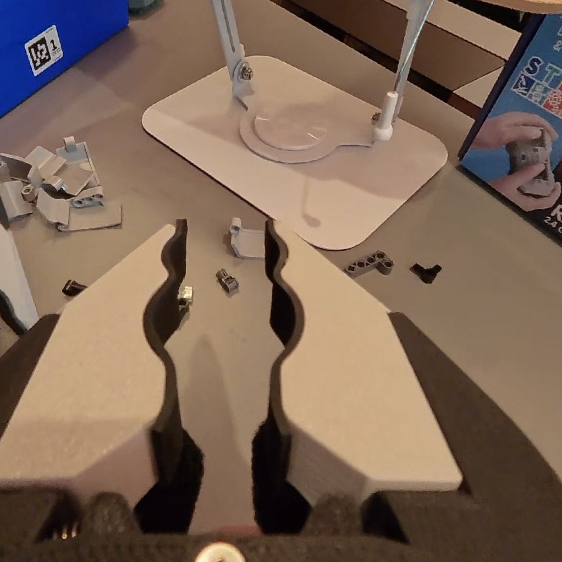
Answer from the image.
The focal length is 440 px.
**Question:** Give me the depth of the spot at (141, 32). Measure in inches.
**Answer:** 18.2

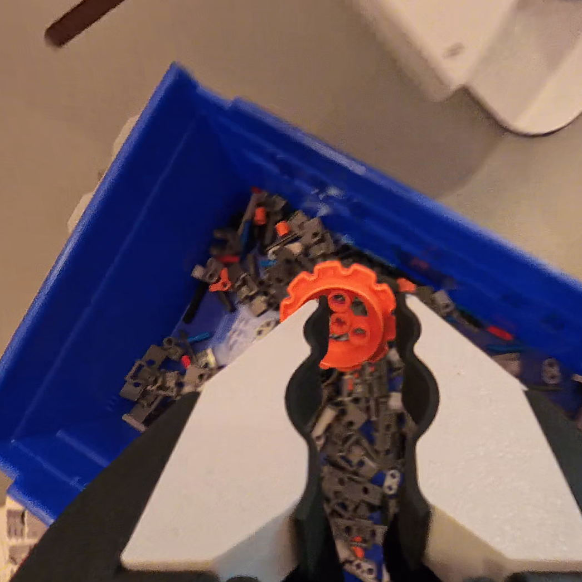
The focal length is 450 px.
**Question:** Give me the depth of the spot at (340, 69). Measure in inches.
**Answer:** 12.7

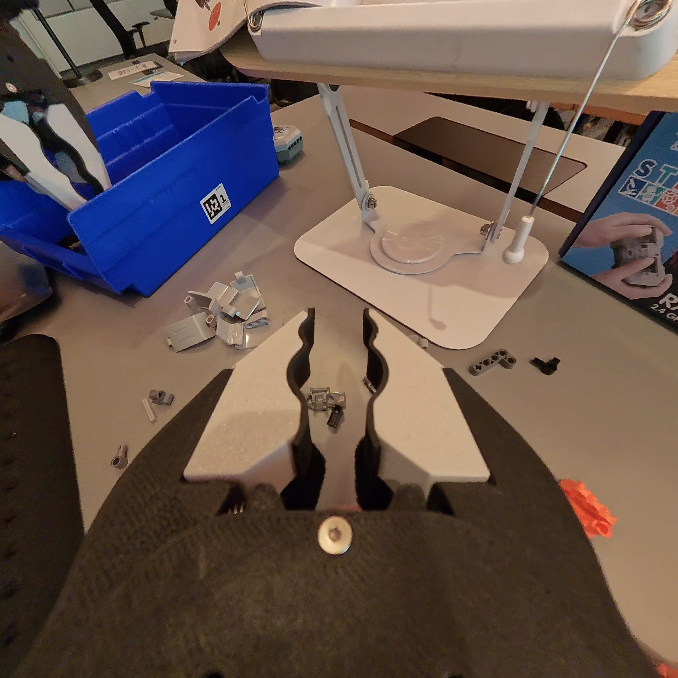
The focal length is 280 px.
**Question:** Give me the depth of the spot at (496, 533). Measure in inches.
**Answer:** 2.1

